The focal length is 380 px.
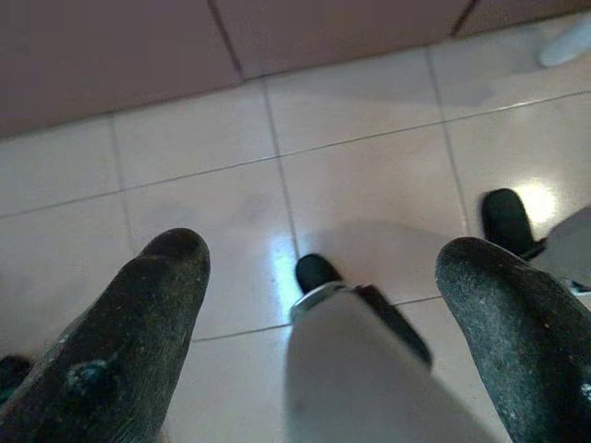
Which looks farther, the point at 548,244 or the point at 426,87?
the point at 426,87

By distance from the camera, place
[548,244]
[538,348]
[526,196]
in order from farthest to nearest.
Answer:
[526,196] > [548,244] > [538,348]

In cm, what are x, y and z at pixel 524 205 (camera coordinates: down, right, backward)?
(-2.5, 38.2, -62.6)

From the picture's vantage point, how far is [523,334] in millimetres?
67

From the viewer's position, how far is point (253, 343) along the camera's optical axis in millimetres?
667

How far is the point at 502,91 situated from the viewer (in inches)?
24.65

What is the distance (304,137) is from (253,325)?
1.140ft

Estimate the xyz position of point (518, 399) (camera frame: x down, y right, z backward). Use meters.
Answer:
(0.034, 0.042, -0.070)

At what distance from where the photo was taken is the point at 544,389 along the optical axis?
0.06m

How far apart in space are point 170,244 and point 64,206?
0.74m

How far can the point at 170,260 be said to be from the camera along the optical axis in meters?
0.08

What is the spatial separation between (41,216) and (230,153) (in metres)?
0.39

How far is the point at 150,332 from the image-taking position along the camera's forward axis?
66 mm

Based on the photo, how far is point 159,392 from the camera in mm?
72

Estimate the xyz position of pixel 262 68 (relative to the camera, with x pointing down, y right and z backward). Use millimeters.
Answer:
(-246, -57, -604)

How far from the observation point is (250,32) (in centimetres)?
49.1

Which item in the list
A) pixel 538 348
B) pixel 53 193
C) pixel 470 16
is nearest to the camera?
pixel 538 348

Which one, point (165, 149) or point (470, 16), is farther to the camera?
point (165, 149)

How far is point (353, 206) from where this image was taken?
65.4 centimetres

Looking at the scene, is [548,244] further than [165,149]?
No

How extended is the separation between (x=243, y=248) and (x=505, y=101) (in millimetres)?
517

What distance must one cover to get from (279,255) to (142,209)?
0.886ft

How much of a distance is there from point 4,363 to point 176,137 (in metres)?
0.53
